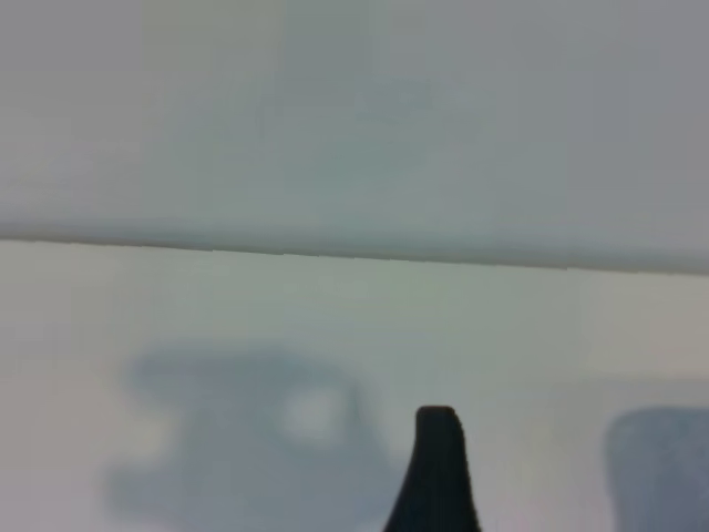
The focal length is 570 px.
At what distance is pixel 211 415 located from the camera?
0.365 m

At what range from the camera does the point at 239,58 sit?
363 mm

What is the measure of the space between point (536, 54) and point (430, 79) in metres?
0.067

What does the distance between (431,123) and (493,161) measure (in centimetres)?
6.1

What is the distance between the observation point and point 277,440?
0.355m

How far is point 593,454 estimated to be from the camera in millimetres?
364

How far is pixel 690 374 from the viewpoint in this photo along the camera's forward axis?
0.413 meters

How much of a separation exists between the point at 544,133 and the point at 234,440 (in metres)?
0.295

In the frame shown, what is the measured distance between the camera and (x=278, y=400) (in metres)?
0.372

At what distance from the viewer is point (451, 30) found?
1.139 ft

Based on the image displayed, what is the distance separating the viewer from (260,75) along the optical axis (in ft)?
1.223

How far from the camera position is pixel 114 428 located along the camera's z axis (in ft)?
1.179

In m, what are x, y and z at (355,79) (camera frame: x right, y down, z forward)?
(-0.004, -0.112, 0.374)

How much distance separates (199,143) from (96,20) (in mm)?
102

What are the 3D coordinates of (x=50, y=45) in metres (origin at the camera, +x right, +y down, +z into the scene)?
(-0.192, -0.127, 0.357)

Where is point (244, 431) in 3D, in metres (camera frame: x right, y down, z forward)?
(-0.073, 0.112, 0.358)

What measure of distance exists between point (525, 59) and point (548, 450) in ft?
0.810

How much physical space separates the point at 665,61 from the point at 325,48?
214 mm
